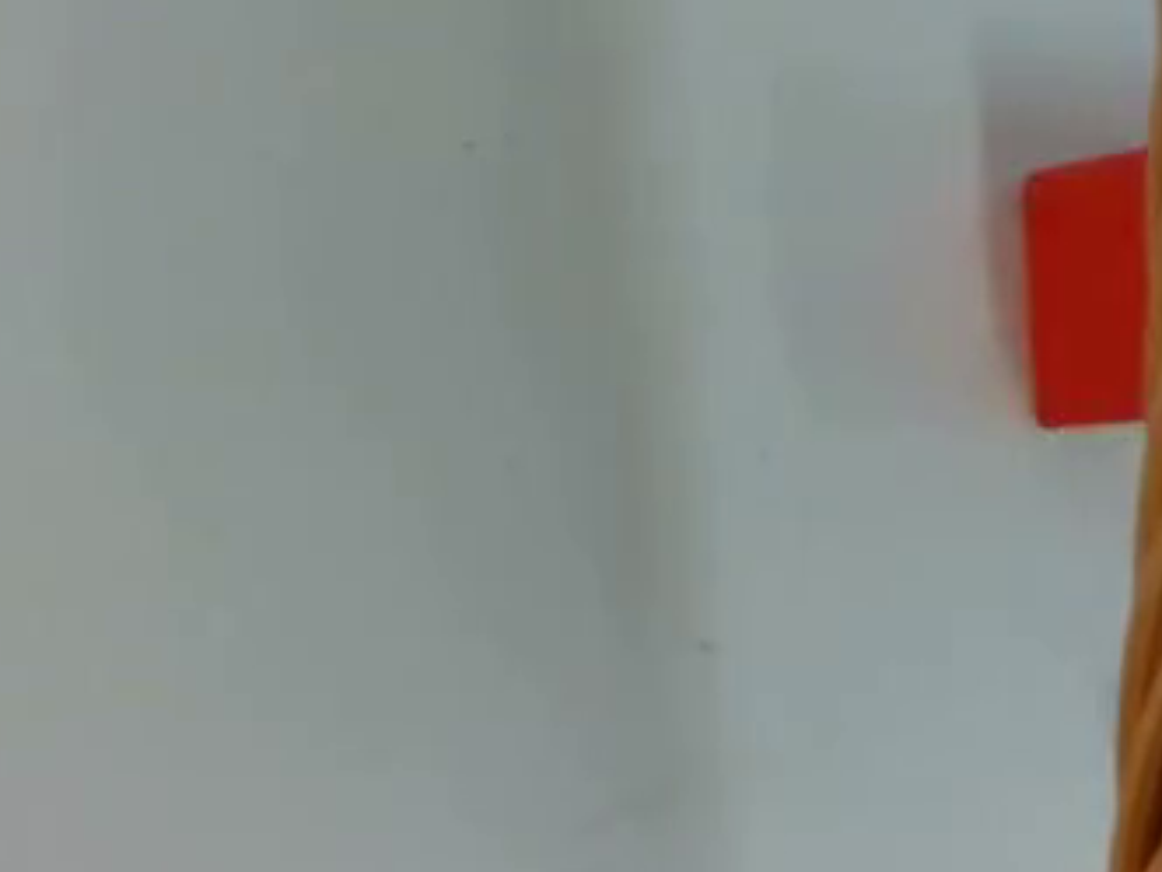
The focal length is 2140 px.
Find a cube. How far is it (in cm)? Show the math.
Position in the image: (1086, 288)
Endpoints: (1085, 159), (1085, 425)
Size in pixels = 425 - 159 = 266 px
Actual size: about 4.9 cm
Distance = focal length * actual size / size in pixels = 2140 * 4.9 / 266 = 39.4 cm
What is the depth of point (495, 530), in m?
0.35
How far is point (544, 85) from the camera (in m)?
0.36
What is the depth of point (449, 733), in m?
0.35
